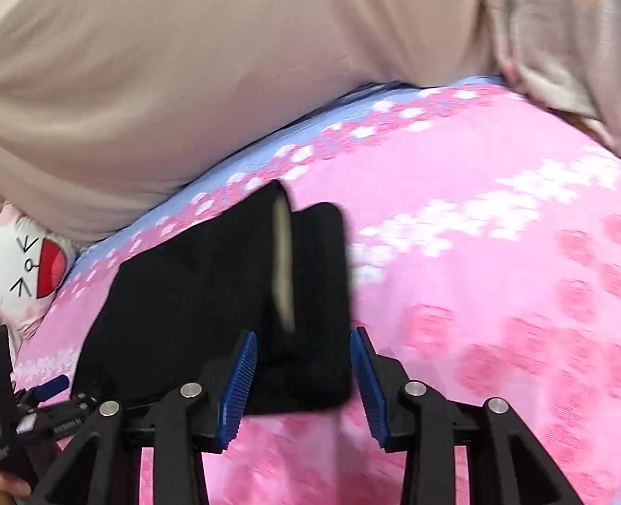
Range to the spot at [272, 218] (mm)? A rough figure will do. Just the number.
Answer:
232
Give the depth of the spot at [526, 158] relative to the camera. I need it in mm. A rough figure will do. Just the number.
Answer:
234
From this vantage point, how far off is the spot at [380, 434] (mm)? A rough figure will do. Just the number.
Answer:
65
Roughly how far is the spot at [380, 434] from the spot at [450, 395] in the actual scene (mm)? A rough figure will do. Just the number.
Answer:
90
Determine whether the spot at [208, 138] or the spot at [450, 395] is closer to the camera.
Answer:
spot at [450, 395]
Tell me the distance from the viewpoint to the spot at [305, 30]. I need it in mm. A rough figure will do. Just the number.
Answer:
363
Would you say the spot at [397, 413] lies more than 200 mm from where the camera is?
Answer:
no
